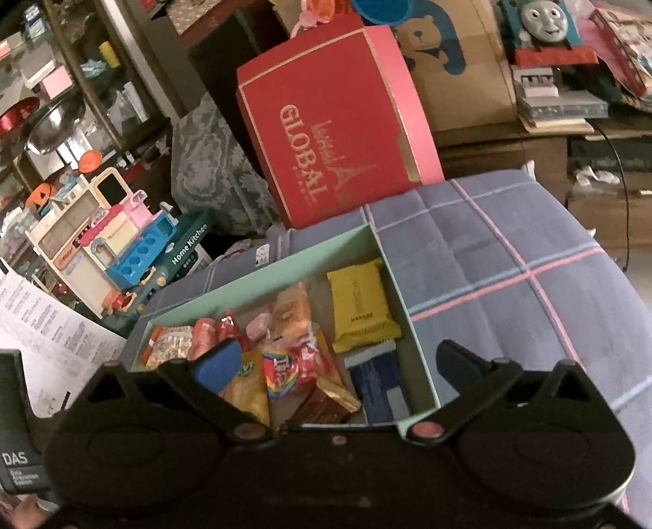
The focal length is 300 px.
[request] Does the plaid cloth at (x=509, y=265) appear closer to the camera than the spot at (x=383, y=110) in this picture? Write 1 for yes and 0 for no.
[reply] 1
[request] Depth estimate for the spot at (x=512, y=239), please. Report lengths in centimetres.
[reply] 31.8 cm
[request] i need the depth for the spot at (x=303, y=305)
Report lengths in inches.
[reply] 12.4 in
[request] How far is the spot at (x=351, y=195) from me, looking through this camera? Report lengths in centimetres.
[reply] 55.5 cm
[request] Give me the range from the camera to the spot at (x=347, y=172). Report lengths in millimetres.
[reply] 537 mm
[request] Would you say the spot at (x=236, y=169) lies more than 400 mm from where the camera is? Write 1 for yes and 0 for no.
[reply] 1
